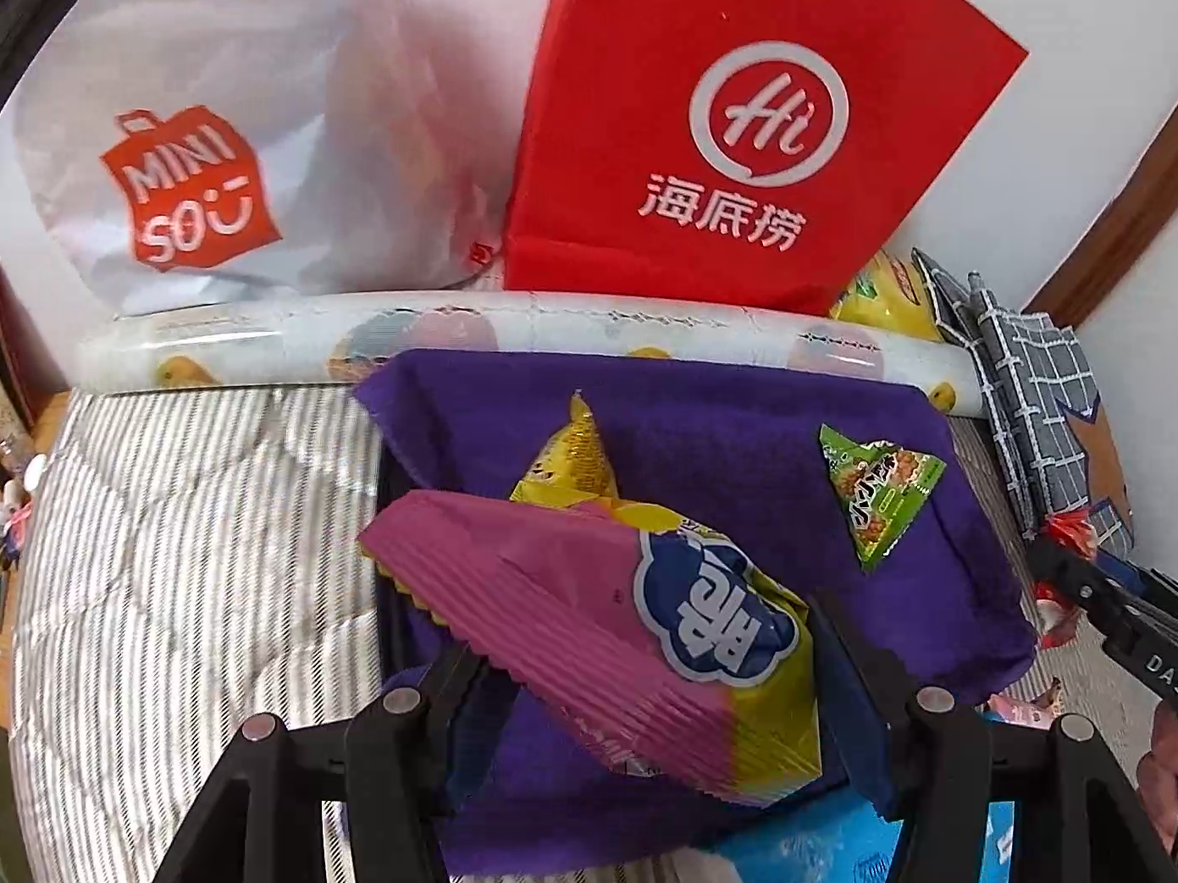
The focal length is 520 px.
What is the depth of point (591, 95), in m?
0.20
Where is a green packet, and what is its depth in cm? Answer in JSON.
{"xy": [884, 482], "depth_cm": 26.3}
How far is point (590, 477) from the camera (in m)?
0.19
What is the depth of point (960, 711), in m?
0.07
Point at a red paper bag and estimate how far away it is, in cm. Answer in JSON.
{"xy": [752, 88], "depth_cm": 20.1}
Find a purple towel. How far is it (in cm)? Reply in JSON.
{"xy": [719, 444], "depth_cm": 28.6}
